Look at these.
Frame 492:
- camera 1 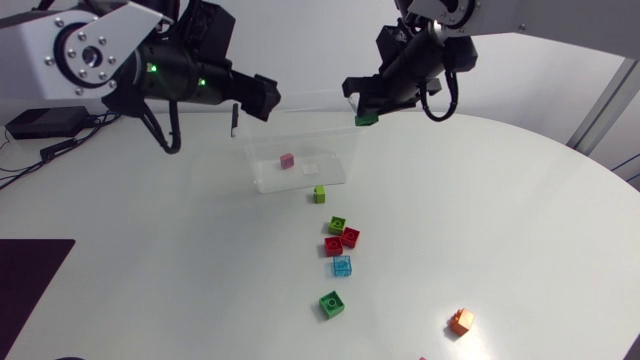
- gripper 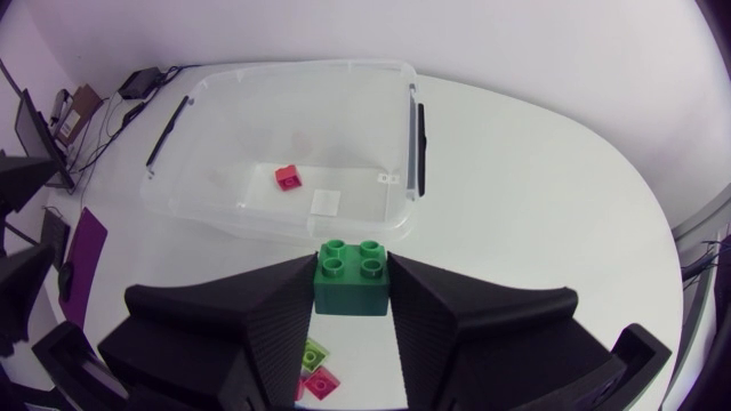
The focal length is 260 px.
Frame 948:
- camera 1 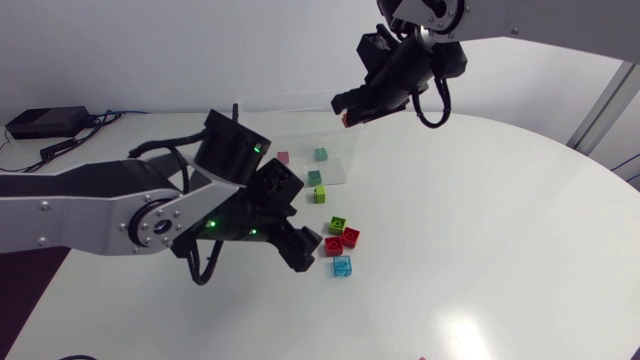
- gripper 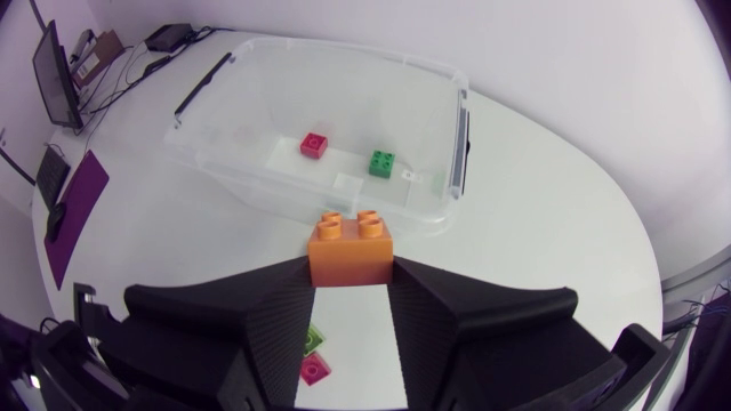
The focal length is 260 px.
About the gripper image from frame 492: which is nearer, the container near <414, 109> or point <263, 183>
the container near <414, 109>
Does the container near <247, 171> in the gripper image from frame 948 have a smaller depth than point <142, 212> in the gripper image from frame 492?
yes
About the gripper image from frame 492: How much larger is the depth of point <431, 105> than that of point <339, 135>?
10.1 centimetres
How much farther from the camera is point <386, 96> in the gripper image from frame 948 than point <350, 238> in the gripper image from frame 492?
12.2 centimetres
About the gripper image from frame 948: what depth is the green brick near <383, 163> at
37.1 centimetres
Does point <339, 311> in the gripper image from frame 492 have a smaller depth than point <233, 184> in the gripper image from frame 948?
yes
